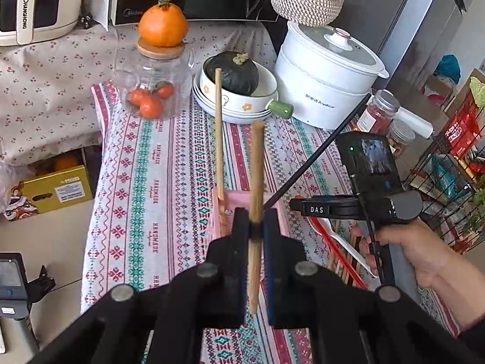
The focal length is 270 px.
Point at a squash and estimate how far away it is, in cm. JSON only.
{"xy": [240, 74], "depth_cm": 46.8}
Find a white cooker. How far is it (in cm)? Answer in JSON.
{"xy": [324, 70], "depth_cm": 48.6}
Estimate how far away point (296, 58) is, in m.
0.51
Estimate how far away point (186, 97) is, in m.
0.53
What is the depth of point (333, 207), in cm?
29.1
